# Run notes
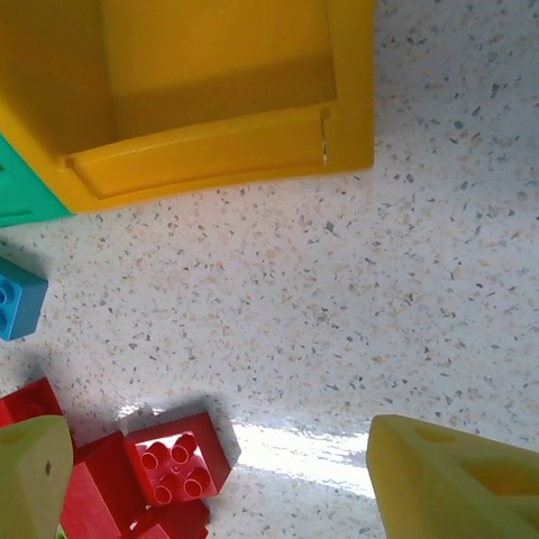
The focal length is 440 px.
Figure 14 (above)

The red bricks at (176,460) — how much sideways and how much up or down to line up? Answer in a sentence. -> Move 1.7 centimetres left and 8.9 centimetres down.
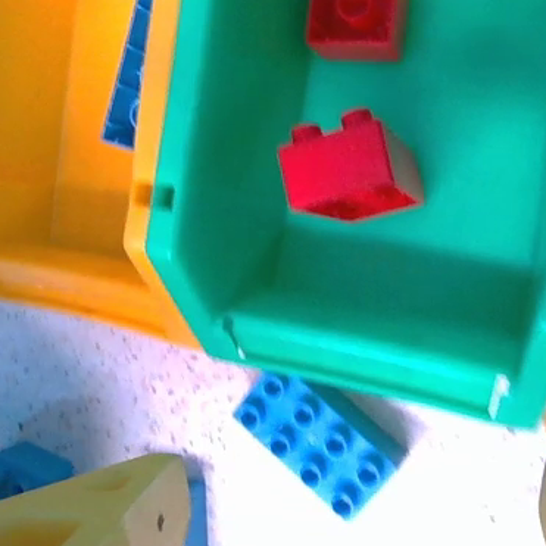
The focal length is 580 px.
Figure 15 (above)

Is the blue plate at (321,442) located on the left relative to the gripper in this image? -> yep
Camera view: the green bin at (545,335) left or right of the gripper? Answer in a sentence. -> Pretty sure it's right.
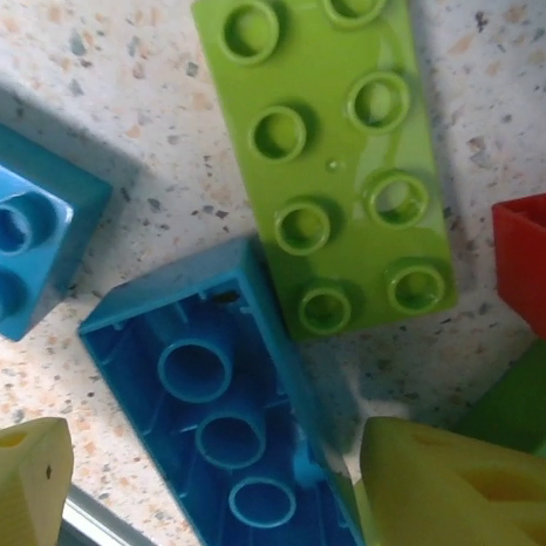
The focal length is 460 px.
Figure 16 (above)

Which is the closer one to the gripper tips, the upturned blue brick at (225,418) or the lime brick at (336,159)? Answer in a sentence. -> It would be the upturned blue brick.
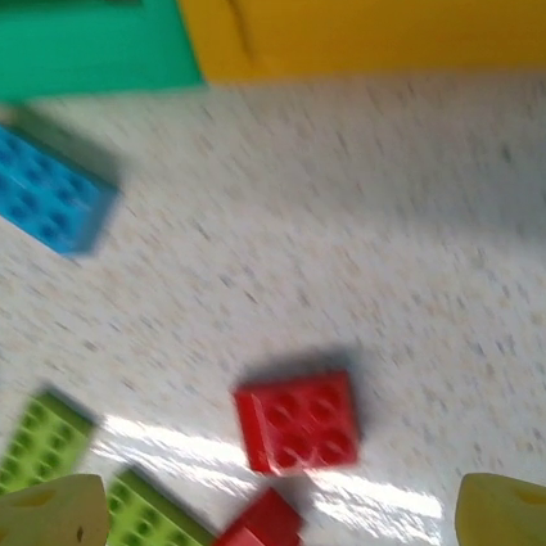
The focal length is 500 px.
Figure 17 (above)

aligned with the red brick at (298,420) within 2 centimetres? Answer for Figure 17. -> nope
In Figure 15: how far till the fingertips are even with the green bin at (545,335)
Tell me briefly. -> Roughly 5.1 centimetres ahead of the tips.
